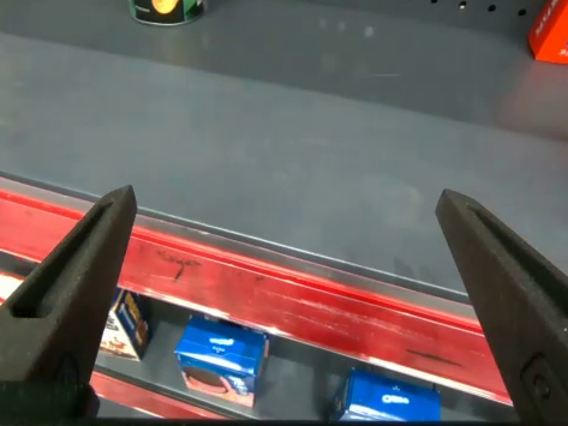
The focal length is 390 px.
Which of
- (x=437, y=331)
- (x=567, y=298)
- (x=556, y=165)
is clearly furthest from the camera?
(x=556, y=165)

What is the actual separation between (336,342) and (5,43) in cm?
31.8

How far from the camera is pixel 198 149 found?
230 mm

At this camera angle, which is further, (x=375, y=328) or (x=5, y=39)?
(x=5, y=39)

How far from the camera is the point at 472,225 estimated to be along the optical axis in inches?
4.21

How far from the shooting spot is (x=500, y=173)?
0.238 m

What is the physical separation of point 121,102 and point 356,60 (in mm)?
176

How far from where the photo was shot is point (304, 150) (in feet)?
0.775

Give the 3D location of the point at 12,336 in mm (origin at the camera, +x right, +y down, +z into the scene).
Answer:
(-48, 22, 66)

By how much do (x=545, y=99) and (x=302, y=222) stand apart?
218 mm

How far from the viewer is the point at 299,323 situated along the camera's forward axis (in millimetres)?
199

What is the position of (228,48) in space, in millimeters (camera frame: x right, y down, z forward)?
(-44, -128, 306)

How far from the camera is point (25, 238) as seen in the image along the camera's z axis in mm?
212

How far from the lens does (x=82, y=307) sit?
81mm

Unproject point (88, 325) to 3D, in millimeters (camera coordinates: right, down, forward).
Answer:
(-43, 25, 84)

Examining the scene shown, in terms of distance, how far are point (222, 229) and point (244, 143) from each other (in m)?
0.065

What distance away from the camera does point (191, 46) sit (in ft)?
0.993

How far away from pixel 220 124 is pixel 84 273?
177 mm

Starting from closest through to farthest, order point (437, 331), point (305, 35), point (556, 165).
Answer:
point (437, 331) < point (556, 165) < point (305, 35)

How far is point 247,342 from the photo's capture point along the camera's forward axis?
0.433 m

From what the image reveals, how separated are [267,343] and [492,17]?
409 millimetres

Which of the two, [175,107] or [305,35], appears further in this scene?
[305,35]

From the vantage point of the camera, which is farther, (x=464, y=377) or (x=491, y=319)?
(x=464, y=377)
